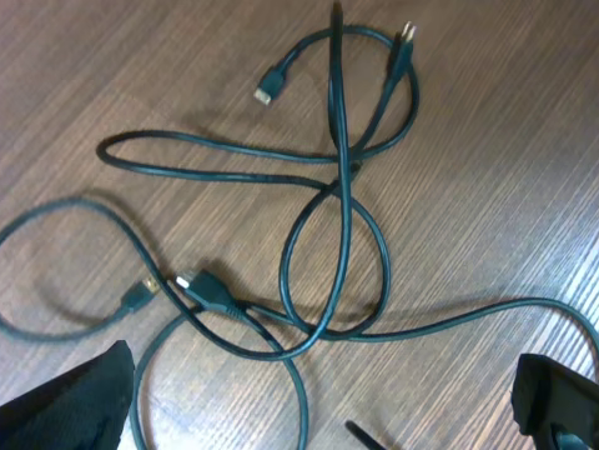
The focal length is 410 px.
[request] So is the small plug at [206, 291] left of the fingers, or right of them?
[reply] For the small plug at [206, 291], it's left.
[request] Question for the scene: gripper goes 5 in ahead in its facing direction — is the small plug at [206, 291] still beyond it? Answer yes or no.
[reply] yes
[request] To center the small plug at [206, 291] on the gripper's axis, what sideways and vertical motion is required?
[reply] Move the gripper 3.4 in left and 3.4 in down.
